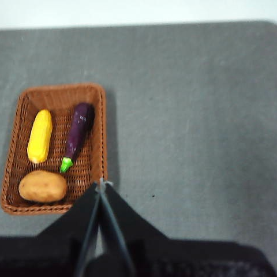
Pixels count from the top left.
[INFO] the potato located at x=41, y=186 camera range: 18.4 inches.
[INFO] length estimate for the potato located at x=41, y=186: 3.3 inches.
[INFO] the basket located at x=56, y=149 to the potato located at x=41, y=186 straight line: 4.7 inches.
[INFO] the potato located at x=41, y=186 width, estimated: 2.2 inches.
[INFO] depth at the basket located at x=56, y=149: 22.4 inches.
